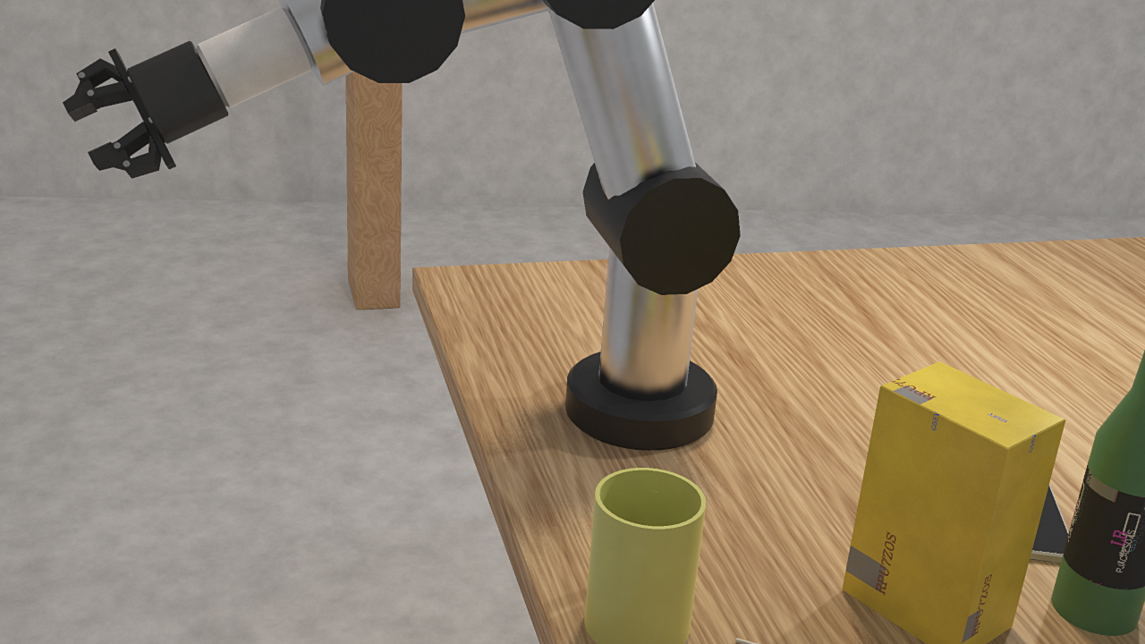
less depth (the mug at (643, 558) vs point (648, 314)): mug at (643, 558)
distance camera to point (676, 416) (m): 1.09
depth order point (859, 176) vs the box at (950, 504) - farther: point (859, 176)
